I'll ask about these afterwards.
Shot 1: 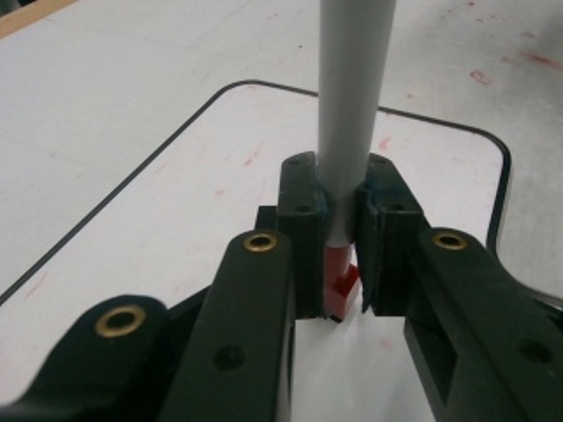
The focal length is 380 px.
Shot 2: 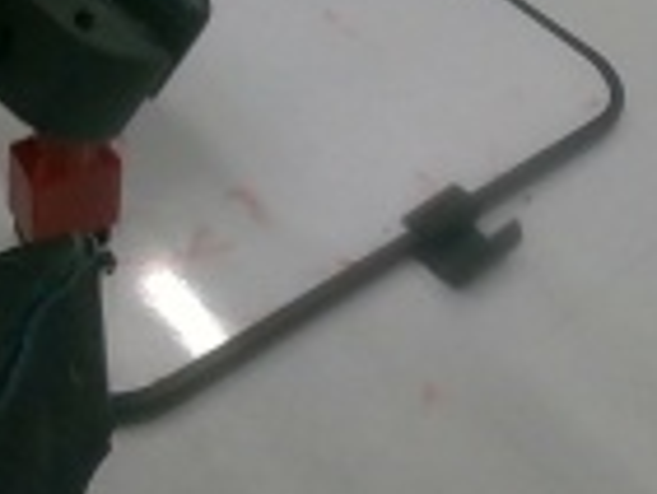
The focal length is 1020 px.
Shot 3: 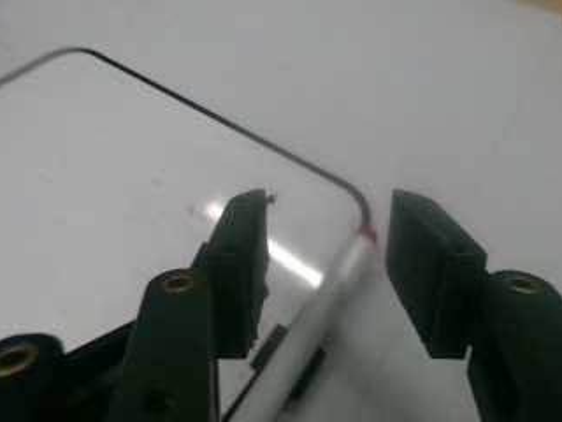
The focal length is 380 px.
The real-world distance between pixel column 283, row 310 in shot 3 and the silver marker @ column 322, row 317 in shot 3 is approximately 1.4 centimetres.
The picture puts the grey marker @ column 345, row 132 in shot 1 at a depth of 8.3 centimetres.
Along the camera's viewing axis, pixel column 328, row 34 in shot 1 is 7.2 centimetres out.
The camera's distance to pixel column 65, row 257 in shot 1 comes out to 16.1 centimetres.
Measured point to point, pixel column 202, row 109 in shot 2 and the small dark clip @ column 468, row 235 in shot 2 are 6.2 centimetres apart.
